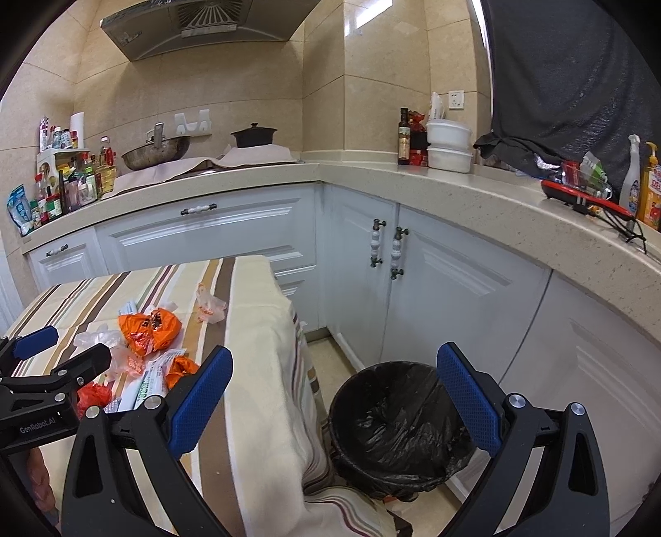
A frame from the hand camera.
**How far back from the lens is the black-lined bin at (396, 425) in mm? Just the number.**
441

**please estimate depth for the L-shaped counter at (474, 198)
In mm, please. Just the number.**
298

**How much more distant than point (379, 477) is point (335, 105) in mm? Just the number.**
560

